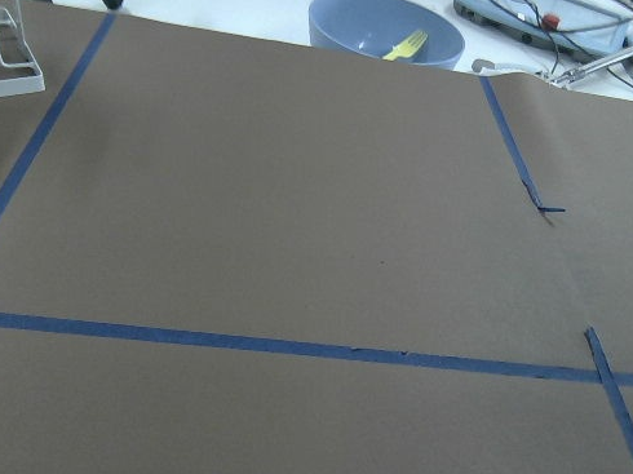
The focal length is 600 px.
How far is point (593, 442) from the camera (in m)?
0.35
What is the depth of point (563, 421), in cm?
35.6
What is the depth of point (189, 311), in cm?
36.3
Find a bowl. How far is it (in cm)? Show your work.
Location: (363, 22)
Endpoints: (309, 13), (463, 41)
Size in the image = √((463 - 309)² + (41 - 13)²) = 157 px
Actual size ≈ 19.9 cm
Distance = focal length × actual size / size in the image = 600 × 19.9 / 157 = 76.1 cm
